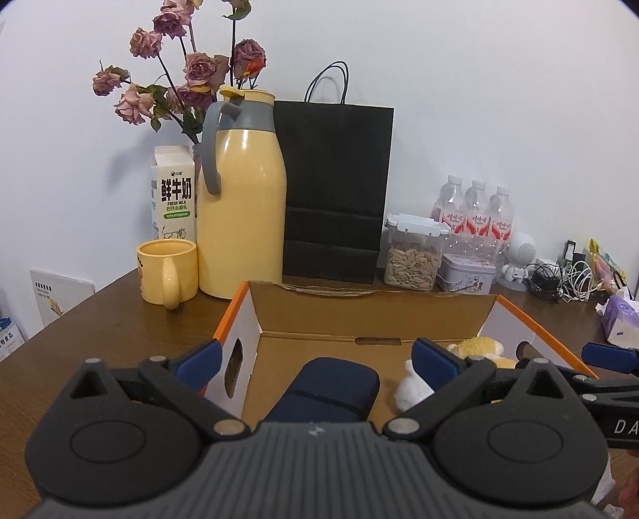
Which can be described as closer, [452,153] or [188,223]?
[188,223]

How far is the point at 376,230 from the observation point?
1.737 feet

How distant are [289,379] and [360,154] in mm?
390

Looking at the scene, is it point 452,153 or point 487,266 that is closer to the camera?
point 487,266

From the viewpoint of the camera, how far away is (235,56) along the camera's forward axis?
385mm

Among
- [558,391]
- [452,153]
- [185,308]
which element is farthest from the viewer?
[452,153]

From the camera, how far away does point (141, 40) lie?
349 mm

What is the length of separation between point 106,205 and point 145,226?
6.15 inches

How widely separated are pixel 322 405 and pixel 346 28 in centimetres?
70.0

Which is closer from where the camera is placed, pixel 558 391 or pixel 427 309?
pixel 558 391

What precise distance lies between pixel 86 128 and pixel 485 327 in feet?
3.445

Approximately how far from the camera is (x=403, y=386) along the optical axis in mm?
229

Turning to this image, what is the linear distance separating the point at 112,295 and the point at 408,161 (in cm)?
62.2

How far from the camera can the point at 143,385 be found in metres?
0.079

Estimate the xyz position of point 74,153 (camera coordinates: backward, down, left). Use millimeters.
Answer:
(-623, -343, 729)

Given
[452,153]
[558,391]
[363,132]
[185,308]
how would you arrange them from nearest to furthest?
[558,391] → [185,308] → [363,132] → [452,153]

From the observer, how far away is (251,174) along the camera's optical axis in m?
0.389

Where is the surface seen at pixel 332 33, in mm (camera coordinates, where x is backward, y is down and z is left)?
(-509, -514, -34)

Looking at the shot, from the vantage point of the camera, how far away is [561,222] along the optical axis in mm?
593

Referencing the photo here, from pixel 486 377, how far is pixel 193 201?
0.532 metres

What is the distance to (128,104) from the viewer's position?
14.37 inches

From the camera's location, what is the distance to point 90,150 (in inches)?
24.44

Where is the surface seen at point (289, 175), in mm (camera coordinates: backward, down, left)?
(-524, -167, 50)
